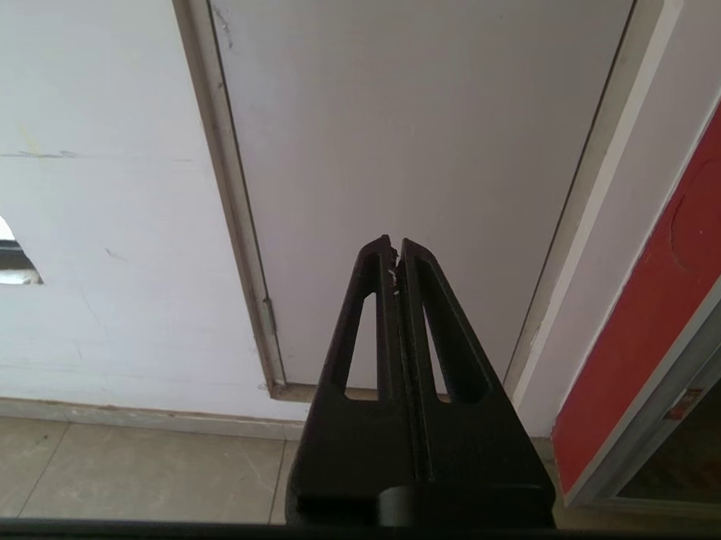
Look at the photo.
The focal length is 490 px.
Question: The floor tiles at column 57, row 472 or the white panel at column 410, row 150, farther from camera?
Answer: floor tiles

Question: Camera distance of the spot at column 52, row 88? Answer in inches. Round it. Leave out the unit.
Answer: 25

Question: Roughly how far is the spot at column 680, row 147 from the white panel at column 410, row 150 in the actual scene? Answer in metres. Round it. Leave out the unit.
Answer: 0.34

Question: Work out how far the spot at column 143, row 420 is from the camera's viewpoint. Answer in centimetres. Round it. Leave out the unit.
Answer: 120

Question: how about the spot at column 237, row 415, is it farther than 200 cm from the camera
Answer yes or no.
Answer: No

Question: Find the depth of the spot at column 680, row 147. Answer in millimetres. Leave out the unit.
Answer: 625

